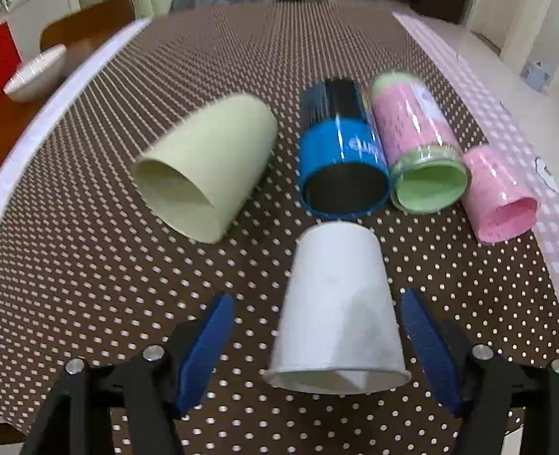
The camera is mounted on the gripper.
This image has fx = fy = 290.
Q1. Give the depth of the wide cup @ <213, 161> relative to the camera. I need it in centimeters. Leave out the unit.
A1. 17.4

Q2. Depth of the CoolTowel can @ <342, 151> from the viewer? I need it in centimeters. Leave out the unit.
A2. 18.0

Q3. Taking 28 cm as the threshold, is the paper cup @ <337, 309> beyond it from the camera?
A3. no

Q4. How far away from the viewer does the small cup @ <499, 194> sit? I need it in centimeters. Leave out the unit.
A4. 17.3

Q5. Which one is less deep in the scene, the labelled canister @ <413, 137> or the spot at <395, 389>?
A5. spot at <395, 389>

